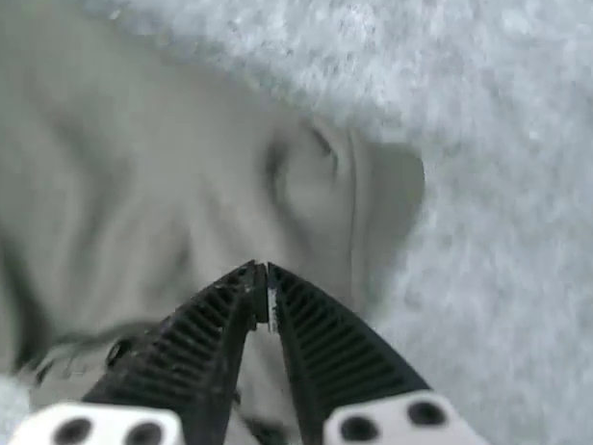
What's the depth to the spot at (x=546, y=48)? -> 0.147 m
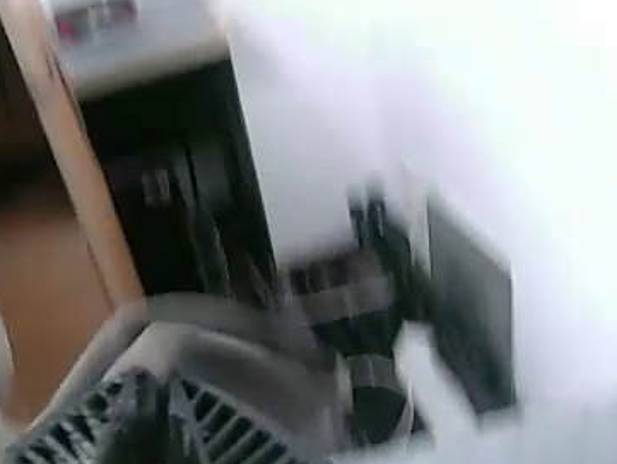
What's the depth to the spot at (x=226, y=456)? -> 0.103 m
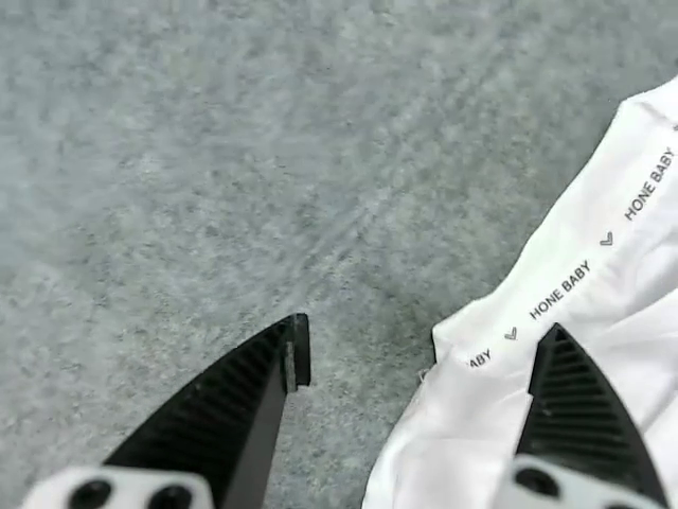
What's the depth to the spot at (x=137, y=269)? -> 0.176 m
